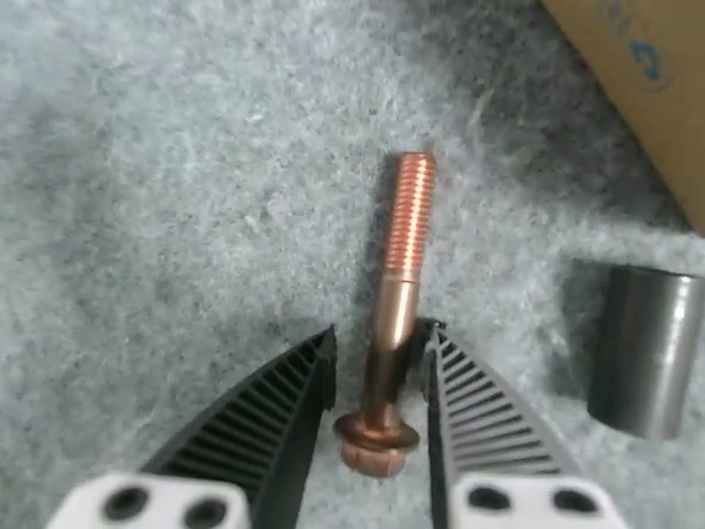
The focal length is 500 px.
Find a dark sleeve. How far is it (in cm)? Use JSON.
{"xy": [646, 354], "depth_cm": 9.8}
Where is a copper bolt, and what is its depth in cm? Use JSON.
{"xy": [400, 254], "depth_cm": 11.0}
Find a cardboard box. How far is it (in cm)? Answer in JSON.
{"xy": [650, 89], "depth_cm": 8.9}
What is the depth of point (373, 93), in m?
0.115
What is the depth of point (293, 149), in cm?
11.9
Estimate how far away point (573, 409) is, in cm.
11.4
